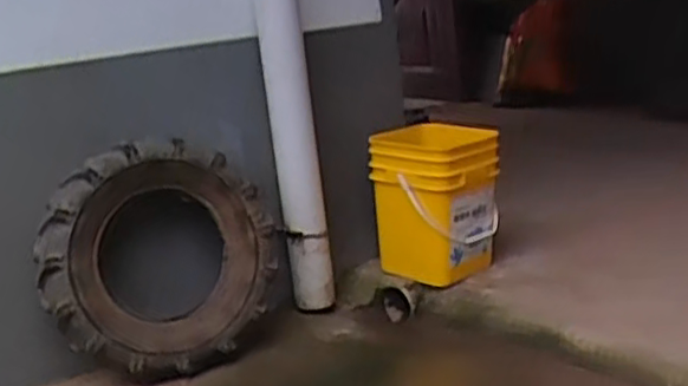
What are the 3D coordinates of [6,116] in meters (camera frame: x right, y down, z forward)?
(-0.593, -0.135, 1.381)

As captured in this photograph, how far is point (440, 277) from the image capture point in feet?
6.281

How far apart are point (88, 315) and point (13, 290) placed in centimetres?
14.6

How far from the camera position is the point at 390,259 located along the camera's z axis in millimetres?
1937

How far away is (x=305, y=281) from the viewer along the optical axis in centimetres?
183.7

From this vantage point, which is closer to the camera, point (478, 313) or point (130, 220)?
point (130, 220)

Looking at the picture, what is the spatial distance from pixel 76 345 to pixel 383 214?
726 mm

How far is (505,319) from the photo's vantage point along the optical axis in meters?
1.742

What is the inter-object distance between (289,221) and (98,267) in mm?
434

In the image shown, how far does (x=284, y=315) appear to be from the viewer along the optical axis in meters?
1.801

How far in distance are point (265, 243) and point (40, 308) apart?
0.470 meters

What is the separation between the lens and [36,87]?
1361mm

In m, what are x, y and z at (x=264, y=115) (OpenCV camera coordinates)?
(-0.171, -0.167, 1.686)

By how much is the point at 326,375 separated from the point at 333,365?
31 millimetres

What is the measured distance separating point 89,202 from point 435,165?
0.765 m

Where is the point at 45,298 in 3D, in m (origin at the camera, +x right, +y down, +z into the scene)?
(-0.577, 0.204, 1.520)

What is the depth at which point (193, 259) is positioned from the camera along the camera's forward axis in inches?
64.72

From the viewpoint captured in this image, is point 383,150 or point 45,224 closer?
point 45,224

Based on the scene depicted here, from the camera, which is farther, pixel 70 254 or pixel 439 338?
pixel 439 338

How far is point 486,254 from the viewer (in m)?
1.951

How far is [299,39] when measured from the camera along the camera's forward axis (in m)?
1.661
